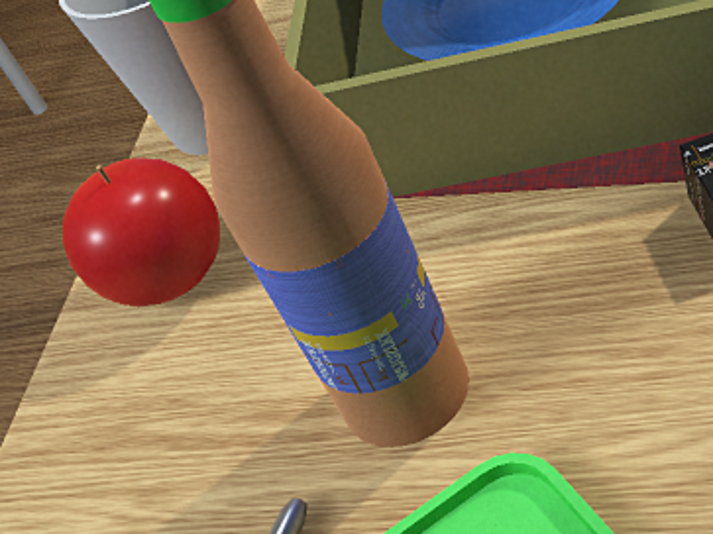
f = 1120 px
How far away does the bottle at (305,201) sit from the point where this was shot in centimeters? Leave out the unit.
=> 39.2
How far away does the point at (303,507) sit from the point where this was shot in centimeters? Leave out the unit.
=> 47.5
How far away does the point at (52,256) sit from the point where this was shot in centimeters? Leave out the unit.
=> 179.8
How far away does the point at (600,118) sit from the point where this was shot in centimeters? Leave out the unit.
=> 55.4
How far away does the point at (191,42) sit from the point where this was shot in centimeters? Leave out the unit.
=> 36.3
